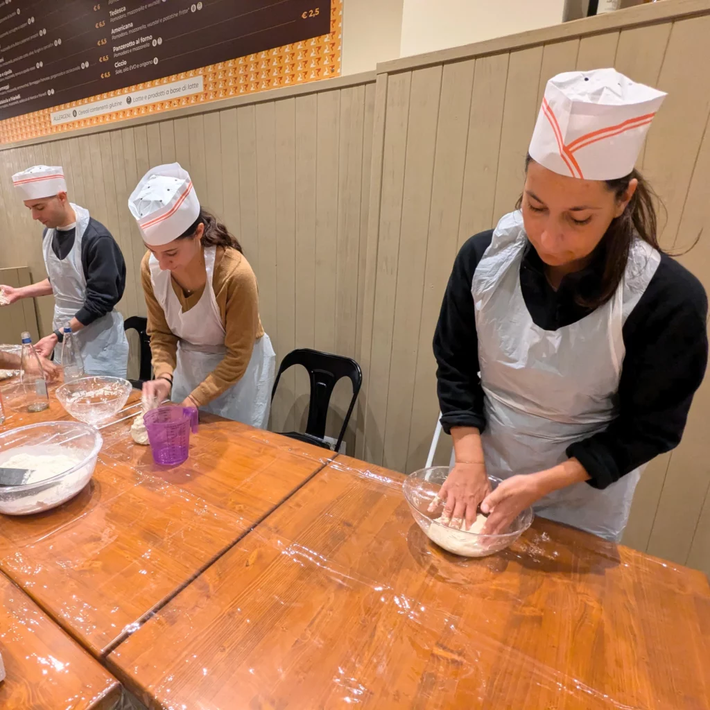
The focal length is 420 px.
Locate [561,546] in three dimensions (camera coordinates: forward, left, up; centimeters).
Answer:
(90, -44, -41)

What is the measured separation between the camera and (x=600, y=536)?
1.03m

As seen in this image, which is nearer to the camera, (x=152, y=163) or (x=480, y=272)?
(x=480, y=272)

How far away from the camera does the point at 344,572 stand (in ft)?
2.66

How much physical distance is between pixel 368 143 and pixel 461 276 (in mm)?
1133

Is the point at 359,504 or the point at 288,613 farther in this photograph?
the point at 359,504

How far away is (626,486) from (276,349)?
1838 millimetres

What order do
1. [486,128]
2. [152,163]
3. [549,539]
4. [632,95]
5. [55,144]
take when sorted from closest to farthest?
1. [632,95]
2. [549,539]
3. [486,128]
4. [152,163]
5. [55,144]

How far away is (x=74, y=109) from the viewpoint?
3076mm

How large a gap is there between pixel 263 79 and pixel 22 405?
6.04 ft

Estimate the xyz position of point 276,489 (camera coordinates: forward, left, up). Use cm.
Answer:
(106, 20, -34)

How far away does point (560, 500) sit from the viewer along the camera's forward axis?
1.06 m

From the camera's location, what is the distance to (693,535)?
1.56 meters

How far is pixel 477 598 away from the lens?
0.76 meters

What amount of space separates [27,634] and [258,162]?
2.10m

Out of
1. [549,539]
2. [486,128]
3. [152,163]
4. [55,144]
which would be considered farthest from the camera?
[55,144]

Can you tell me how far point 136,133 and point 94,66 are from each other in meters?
0.71

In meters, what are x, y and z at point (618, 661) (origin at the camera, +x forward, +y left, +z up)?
(0.66, -0.41, -0.48)

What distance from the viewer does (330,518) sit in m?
0.96

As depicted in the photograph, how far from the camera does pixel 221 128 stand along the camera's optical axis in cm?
227

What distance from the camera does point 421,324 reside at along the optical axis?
187 centimetres

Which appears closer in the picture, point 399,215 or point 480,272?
point 480,272

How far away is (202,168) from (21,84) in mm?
2361
